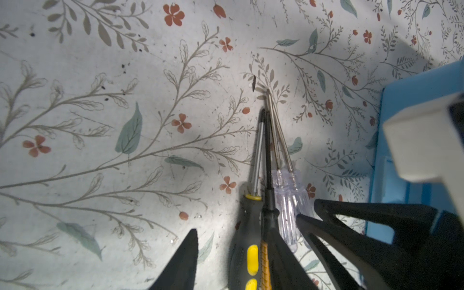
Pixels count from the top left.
Find the left/right offset of the yellow-black screwdriver near (245, 269) relative to the tips of the gripper. Report lengths in m.
=> Right by 0.011 m
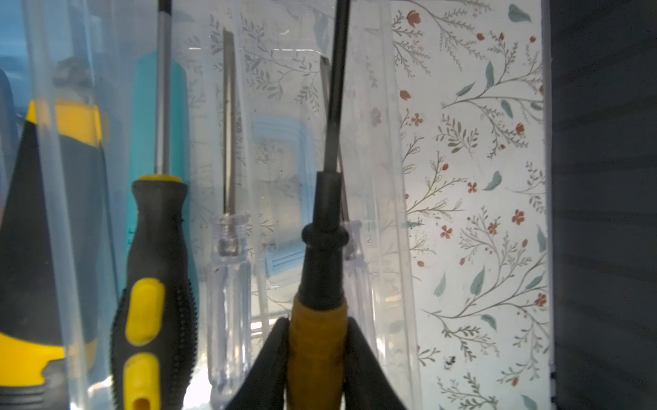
Find the left/right offset of the screwdriver near (154, 329) relative to the tips of the gripper. Report lengths in m.
=> Left by 0.053 m
